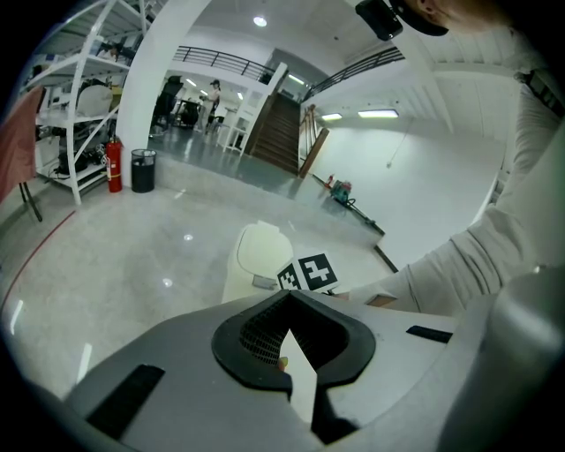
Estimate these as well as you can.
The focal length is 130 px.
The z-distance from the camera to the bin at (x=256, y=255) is 0.40 m.
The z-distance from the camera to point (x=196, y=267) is 0.64 m.
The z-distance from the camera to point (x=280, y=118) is 3.76 m.
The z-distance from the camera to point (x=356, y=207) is 2.90 m.
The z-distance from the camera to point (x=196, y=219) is 0.92 m.
